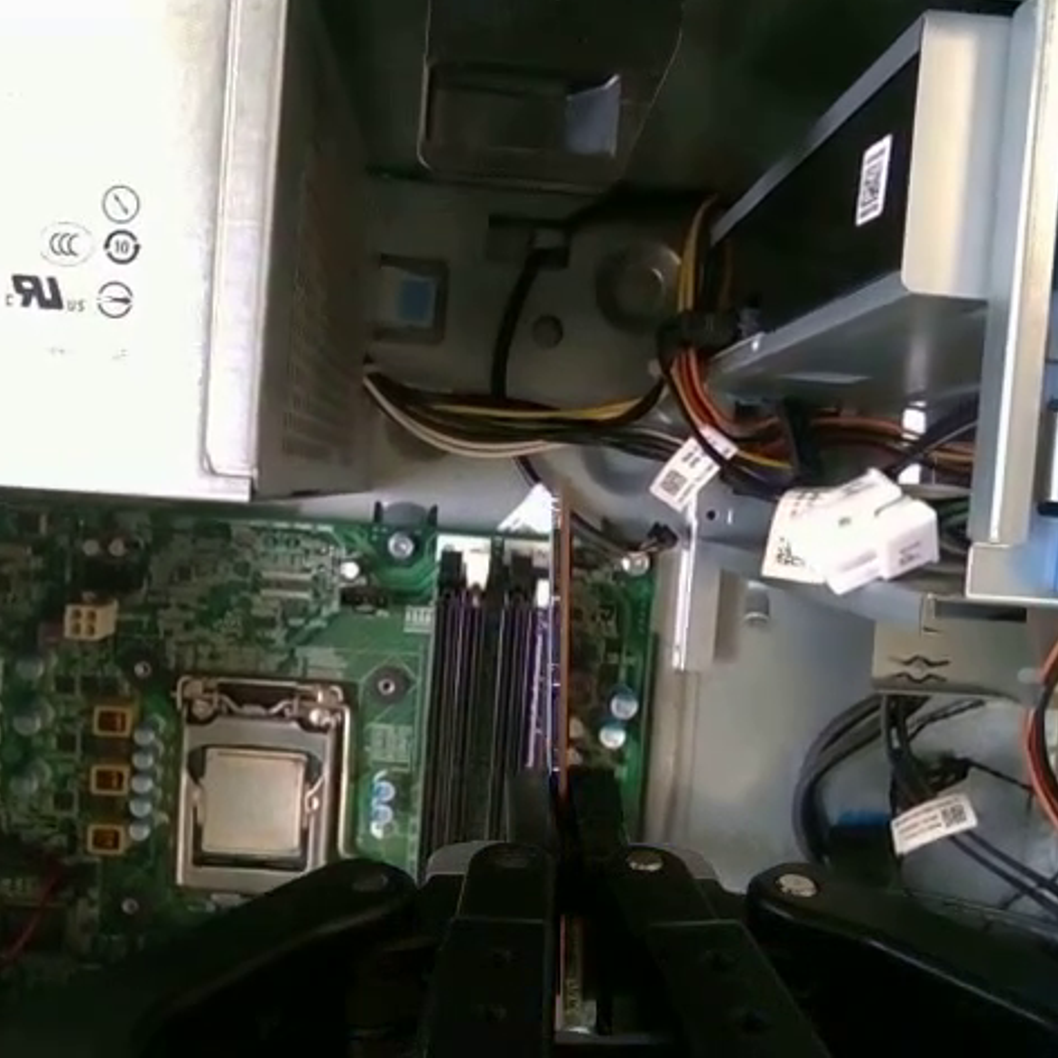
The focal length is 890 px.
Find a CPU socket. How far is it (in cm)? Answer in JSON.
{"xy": [261, 743], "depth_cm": 27.0}
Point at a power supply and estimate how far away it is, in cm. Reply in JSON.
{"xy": [68, 245], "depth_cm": 12.5}
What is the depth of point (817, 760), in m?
0.291
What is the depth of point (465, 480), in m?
0.281
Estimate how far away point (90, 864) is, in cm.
27.4
